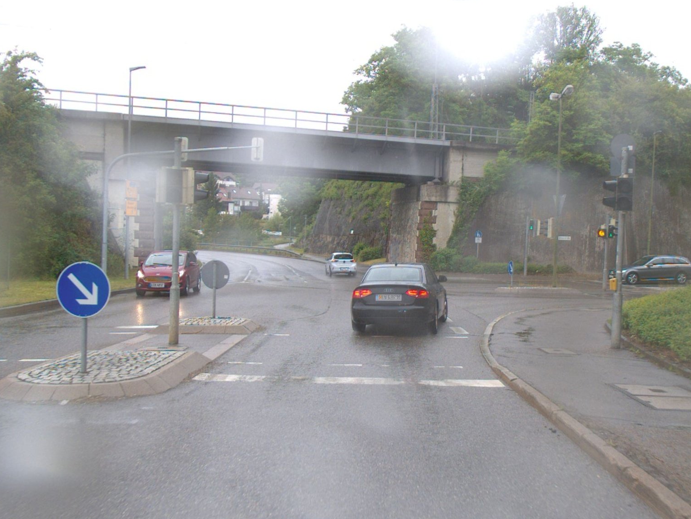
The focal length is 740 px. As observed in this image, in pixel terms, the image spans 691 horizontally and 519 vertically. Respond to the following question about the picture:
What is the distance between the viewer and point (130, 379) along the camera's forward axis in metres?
8.32

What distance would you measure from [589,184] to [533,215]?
3.71 meters

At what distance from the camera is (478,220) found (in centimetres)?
4698

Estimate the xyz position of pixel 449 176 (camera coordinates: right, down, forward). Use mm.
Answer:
(6842, -5185, 47820)

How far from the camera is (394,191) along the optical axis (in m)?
55.6

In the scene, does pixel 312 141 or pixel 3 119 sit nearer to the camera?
pixel 3 119

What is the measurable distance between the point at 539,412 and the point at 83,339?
30.5 ft

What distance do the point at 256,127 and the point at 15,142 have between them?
607 inches

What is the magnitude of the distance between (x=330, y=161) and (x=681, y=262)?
2188 centimetres

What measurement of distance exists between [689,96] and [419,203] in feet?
58.8

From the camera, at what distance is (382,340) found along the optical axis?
14.0 m

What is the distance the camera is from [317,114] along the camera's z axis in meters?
45.9

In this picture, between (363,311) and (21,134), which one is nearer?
(363,311)

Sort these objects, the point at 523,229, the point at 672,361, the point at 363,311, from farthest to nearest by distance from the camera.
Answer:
the point at 523,229
the point at 363,311
the point at 672,361

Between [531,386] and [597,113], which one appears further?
[597,113]

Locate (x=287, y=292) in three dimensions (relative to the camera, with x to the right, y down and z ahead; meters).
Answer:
(-2.37, 1.28, 30.47)

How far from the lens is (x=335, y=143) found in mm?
47296

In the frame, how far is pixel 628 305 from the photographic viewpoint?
1504 centimetres

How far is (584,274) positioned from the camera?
42.4m

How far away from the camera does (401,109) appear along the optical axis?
76.6 m

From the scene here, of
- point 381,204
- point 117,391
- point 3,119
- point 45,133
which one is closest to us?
point 117,391

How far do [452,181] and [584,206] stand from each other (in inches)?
345

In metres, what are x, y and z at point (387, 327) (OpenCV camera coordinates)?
(0.82, 1.25, 14.14)
